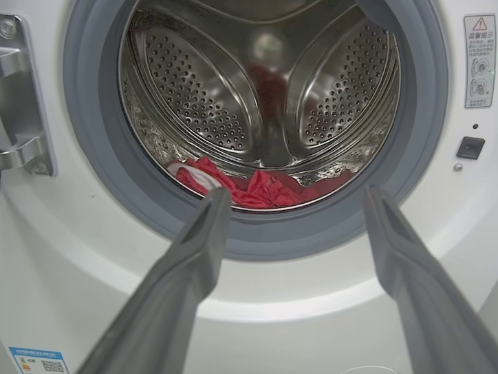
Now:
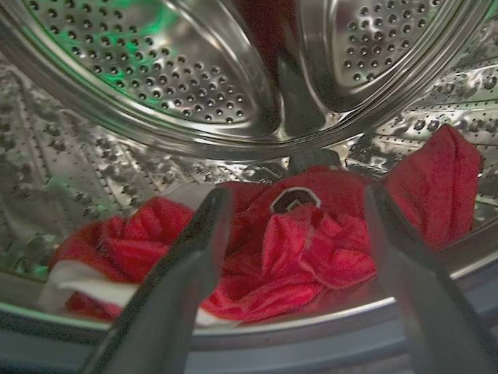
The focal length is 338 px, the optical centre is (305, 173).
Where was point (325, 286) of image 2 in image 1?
[270, 203]
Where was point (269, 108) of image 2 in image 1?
[258, 145]
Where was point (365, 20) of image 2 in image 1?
[321, 111]
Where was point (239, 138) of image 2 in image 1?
[235, 159]
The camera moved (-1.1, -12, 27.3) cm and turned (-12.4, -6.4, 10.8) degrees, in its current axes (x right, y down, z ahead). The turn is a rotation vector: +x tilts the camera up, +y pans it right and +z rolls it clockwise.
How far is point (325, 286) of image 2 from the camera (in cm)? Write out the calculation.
Match in image 1: (270, 203)
Lens distortion: small
Without the rotation = (270, 203) rotated by (12.4, 6.4, -10.8) degrees = (307, 132)
Disparity in y = 132 − 286 = -154 px
Pixels from centre = 132 − 173 = -41 px
Depth = (focal length × move down − pixels from centre × move ahead) / disparity = (338 × (-12) − (-41) × 27.3) / (-154) = (-4056 − (-1119.3)) / (-154) = -2936.7 / (-154) = 19.1 cm
